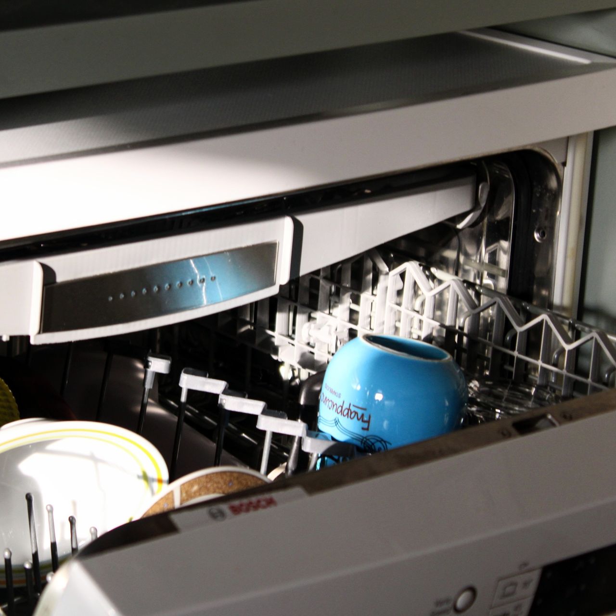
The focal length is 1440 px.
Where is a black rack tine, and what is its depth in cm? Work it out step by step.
Pixel: (34, 542)
Edge pixels: (28, 492), (38, 592)
Apparent size = √((38 − 28)² + (592 − 492)²) = 100 px
Real size ≈ 6.8 cm
Depth = focal length × real size / apparent size = 1440 × 6.8 / 100 = 97.9 cm
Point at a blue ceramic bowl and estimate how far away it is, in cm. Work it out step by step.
Pixel: (391, 392)
Edge pixels: (320, 398), (465, 387)
Apparent size = √((465 − 320)² + (398 − 387)²) = 145 px
Real size ≈ 10.5 cm
Depth = focal length × real size / apparent size = 1440 × 10.5 / 145 = 104.3 cm
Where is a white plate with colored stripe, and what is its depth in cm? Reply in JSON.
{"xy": [50, 478], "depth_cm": 108.4}
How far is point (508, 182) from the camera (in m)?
1.176
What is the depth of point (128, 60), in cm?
92.3
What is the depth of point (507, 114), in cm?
106.4
